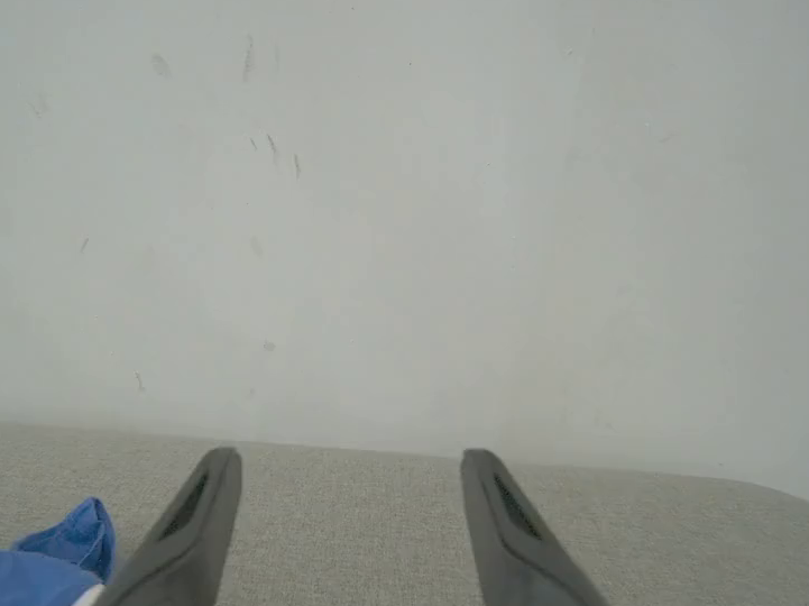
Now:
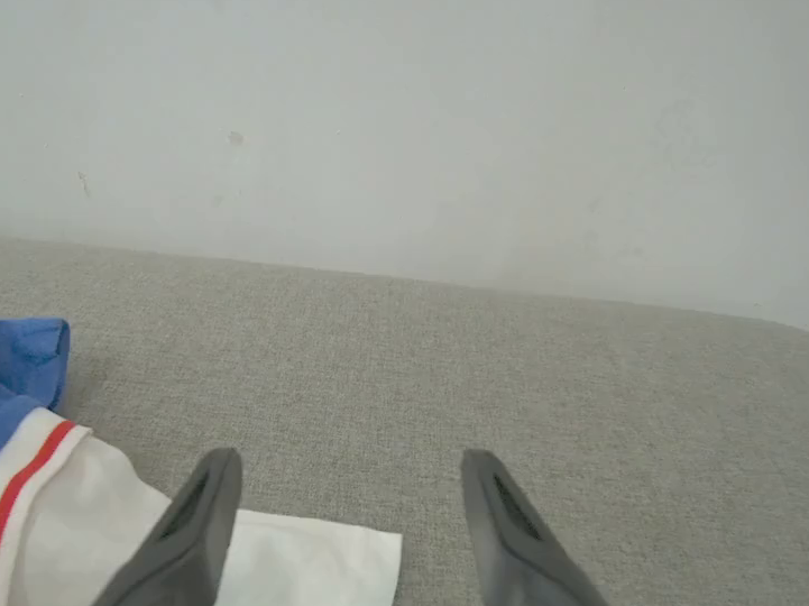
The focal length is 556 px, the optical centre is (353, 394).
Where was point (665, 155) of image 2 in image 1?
[619, 348]
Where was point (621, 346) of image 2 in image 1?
[602, 509]
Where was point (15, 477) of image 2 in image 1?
out of view
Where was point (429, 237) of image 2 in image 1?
[430, 417]
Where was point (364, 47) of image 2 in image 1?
[372, 279]
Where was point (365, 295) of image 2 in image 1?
[380, 472]
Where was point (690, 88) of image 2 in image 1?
[630, 299]
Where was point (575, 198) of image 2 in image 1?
[549, 383]
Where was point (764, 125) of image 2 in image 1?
[694, 323]
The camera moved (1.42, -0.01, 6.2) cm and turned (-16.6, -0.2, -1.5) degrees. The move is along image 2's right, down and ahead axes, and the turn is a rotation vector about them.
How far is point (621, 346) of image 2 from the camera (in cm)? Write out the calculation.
Match in image 1: (602, 509)
Lens distortion: small
With the camera's turn undone = (602, 509) rotated by (16.6, 0.2, 1.5) degrees = (599, 353)
Disparity in x = 599 − 621 = -22 px
Pixels from centre = 599 − 353 = 246 px
Depth = (focal length × move right − pixels from centre × move ahead) ÷ disparity = (556 × 1.42 − 246 × 6.2) ÷ (-22) = (789.52 − 1525.2) ÷ (-22) = -735.68 ÷ (-22) = 33.4 cm
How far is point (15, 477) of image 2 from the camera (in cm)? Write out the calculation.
Match in image 1: out of view, so can't triangulate
Depth by eye ≈ 16.4 cm
